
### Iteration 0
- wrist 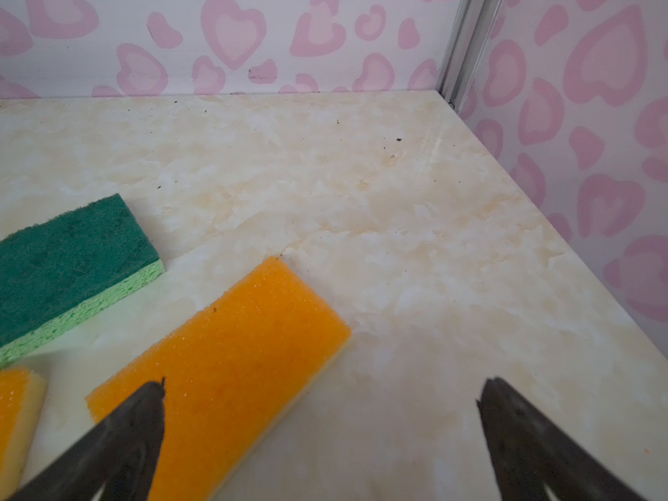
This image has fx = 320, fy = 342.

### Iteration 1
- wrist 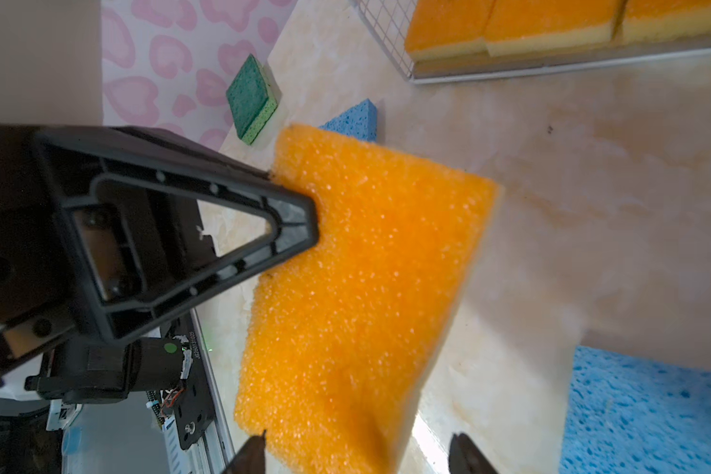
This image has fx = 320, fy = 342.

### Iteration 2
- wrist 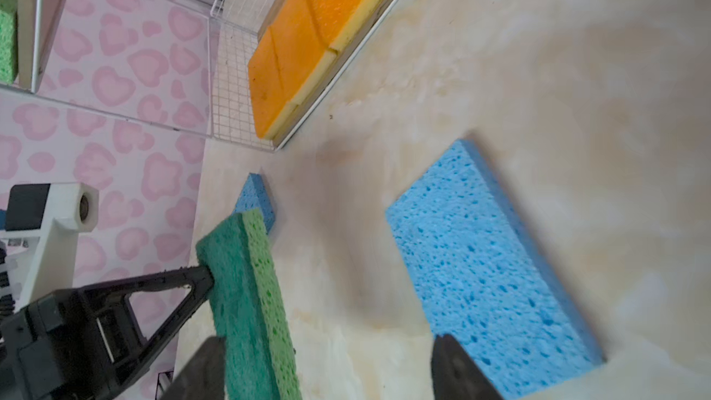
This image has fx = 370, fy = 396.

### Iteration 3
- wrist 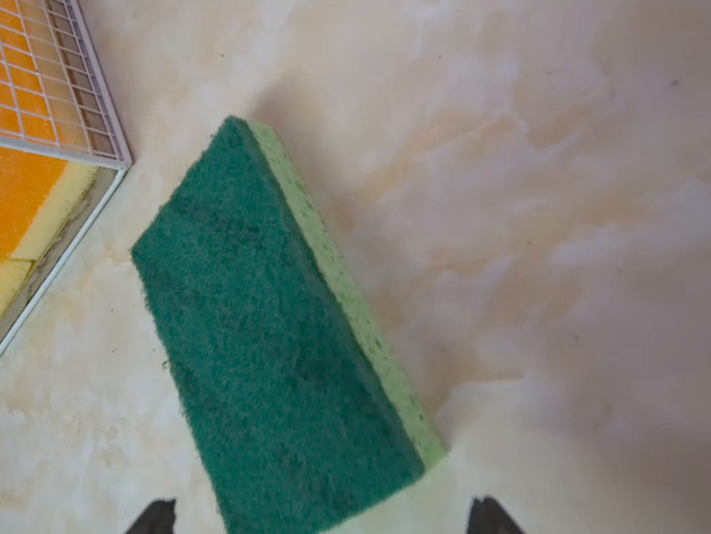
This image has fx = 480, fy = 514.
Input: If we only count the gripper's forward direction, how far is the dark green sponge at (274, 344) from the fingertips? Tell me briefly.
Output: Estimated 5.2 centimeters.
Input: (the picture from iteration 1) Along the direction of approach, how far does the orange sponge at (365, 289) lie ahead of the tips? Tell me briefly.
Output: About 2.4 centimeters along the axis.
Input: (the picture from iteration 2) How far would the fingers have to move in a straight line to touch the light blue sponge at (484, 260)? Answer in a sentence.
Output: The gap is 13.1 centimeters.
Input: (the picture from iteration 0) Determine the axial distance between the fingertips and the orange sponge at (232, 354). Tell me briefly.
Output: 5.9 centimeters in the pointing direction.
